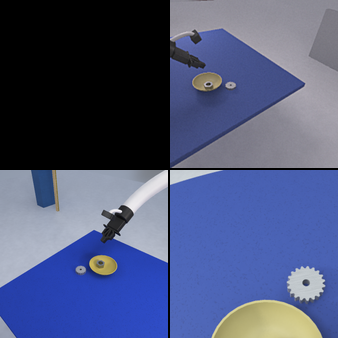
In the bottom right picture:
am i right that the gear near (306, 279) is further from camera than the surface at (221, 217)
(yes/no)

no

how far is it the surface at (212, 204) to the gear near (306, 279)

270 millimetres

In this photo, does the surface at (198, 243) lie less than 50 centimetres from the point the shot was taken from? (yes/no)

yes

